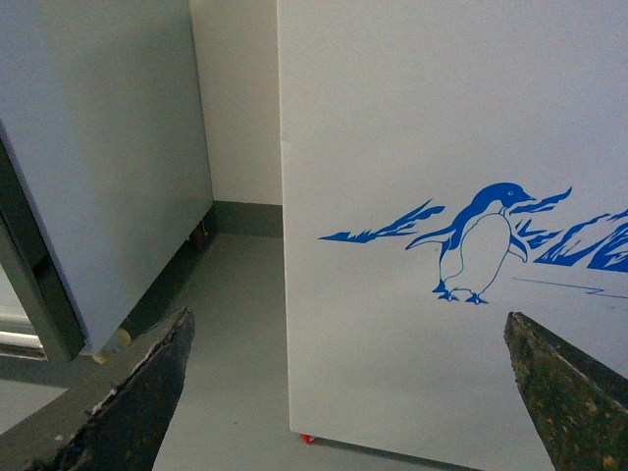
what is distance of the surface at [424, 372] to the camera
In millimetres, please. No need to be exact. 446
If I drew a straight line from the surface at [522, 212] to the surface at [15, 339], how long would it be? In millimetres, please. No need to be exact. 716
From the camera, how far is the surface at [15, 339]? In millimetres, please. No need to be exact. 601
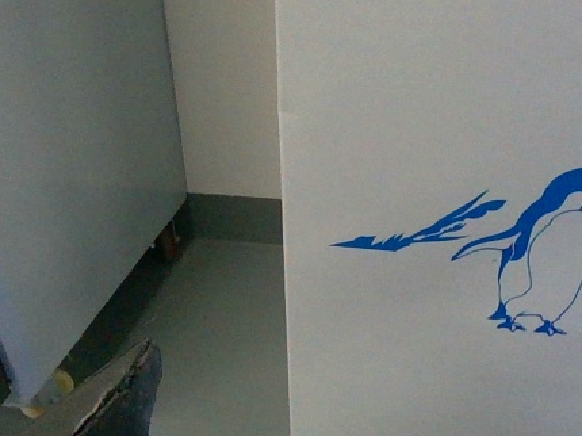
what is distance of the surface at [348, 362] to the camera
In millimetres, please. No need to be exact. 433
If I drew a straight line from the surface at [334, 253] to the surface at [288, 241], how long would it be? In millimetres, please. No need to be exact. 34
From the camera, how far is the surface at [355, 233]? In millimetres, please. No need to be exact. 372
